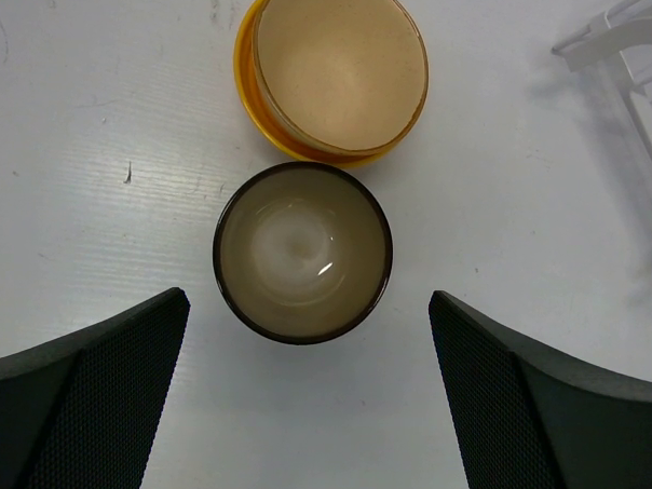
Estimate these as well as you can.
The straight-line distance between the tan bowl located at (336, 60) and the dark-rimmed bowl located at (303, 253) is 14 cm.
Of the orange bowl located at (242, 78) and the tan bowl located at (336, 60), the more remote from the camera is the tan bowl.
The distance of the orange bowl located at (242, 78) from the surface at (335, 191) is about 9 cm.
